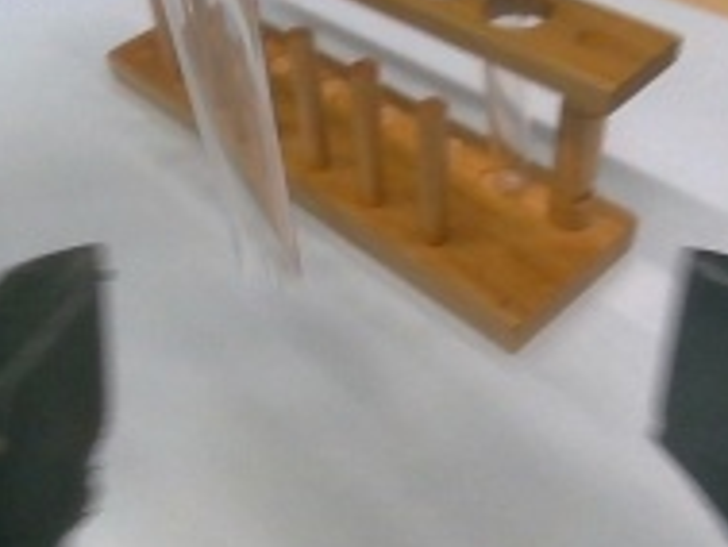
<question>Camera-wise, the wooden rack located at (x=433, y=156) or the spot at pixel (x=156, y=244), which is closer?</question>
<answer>The wooden rack located at (x=433, y=156)</answer>
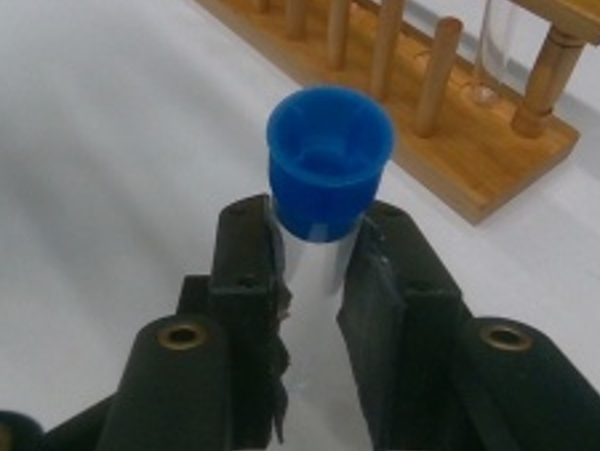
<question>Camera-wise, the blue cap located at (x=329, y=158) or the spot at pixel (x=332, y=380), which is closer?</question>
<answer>The blue cap located at (x=329, y=158)</answer>
